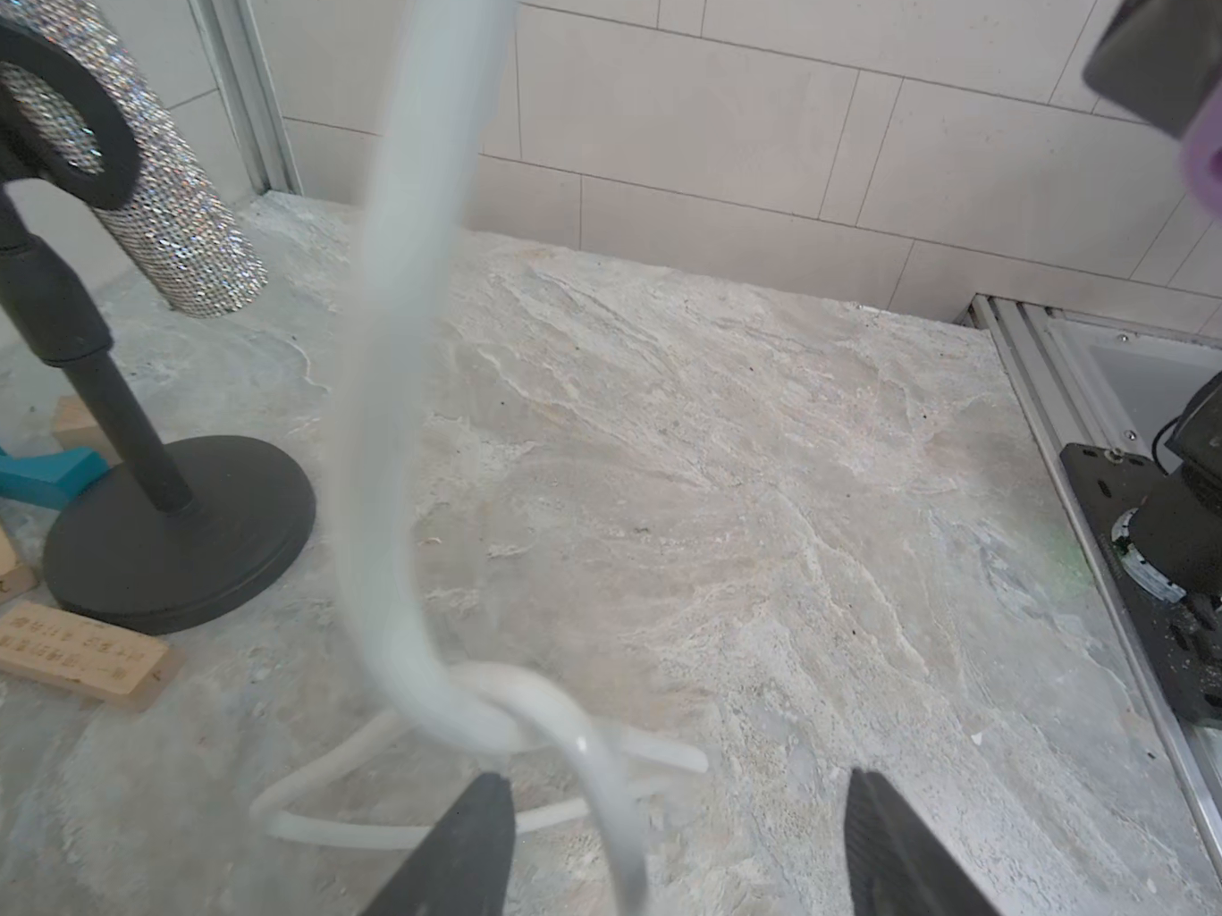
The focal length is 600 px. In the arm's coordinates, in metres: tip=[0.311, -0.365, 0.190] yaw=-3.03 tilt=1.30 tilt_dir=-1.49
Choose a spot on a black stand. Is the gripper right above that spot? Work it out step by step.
Black stand: pixel (174, 527)
Spot straight below the gripper: below the picture
Error right in the picture ≈ -0.238 m
Error up in the picture ≈ 0.159 m
Picture right, in the arm's axes = (cos(yaw), sin(yaw)) = (cos(-3.03), sin(-3.03)) = (-0.994, -0.111)
Picture up, in the arm's axes = (-sin(yaw), cos(yaw)) = (0.111, -0.994)
Move = error right * picture right + error up * picture up = -0.238 * (-0.994, -0.111) + 0.159 * (0.111, -0.994) = (0.254, -0.132) m
Goal = tip + move = (0.311, -0.365) + (0.254, -0.132) = (0.565, -0.497) m
Length of the move = sqrt(0.254^2 + (-0.132)^2) = 0.286 m
Lined up (within 0.02 m)? 0.286 >= 0.02, so no
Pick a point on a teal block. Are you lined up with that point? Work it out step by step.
Teal block: pixel (6, 461)
Spot straight below the gripper: below the picture
Error right in the picture ≈ -0.327 m
Error up in the picture ≈ 0.183 m
Picture right, in the arm's axes = (cos(yaw), sin(yaw)) = (cos(-3.03), sin(-3.03)) = (-0.994, -0.111)
Picture up, in the arm's axes = (-sin(yaw), cos(yaw)) = (0.111, -0.994)
Move = error right * picture right + error up * picture up = -0.327 * (-0.994, -0.111) + 0.183 * (0.111, -0.994) = (0.345, -0.146) m
Goal = tip + move = (0.311, -0.365) + (0.345, -0.146) = (0.656, -0.511) m
Length of the move = sqrt(0.345^2 + (-0.146)^2) = 0.375 m
Lined up (within 0.02 m)? 0.375 >= 0.02, so no
